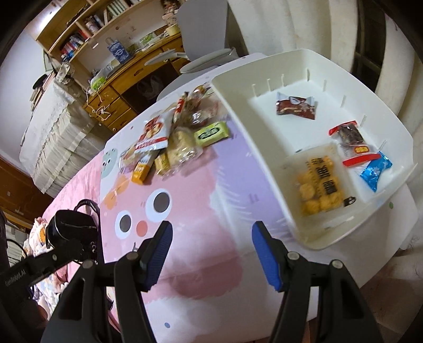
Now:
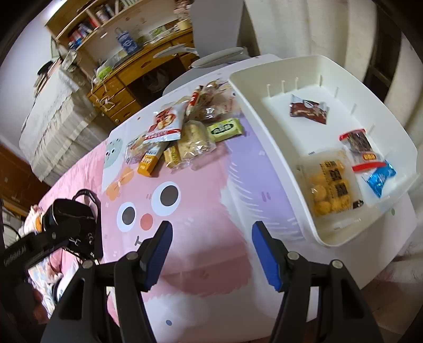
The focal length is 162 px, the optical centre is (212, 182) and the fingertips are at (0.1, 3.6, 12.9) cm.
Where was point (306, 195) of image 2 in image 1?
[292, 195]
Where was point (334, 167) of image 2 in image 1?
[322, 164]
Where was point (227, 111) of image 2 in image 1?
[213, 115]
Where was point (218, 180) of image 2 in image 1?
[206, 185]
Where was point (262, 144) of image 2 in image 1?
[248, 146]
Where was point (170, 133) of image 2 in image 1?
[158, 142]
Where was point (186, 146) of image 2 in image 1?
[175, 153]
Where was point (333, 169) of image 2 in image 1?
[321, 166]
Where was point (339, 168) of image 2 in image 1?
[327, 164]
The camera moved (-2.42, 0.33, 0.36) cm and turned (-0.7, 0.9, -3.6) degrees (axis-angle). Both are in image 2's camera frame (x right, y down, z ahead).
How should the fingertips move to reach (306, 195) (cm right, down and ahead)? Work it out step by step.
Match in image 1: (292, 195)
Lens distortion: too large to triangulate
Depth by eye ≈ 18.2 cm
Right of the camera ≈ 12.1 cm
Down from the camera ≈ 1.7 cm
From the fingertips = (right, down, depth) - fingertips = (12.1, 1.7, 18.2) - (0.1, 3.6, 12.9) = (12.0, -1.9, 5.3) cm
Between the fingers? no
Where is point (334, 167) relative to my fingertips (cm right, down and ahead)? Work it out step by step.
Match in image 1: (322, 164)
Lens distortion: too large to triangulate
Depth by eye ≈ 17.2 cm
Right of the camera ≈ 16.4 cm
Down from the camera ≈ -1.9 cm
From the fingertips = (right, down, depth) - fingertips = (16.4, -1.9, 17.2) - (0.1, 3.6, 12.9) = (16.3, -5.5, 4.3) cm
Between the fingers? no
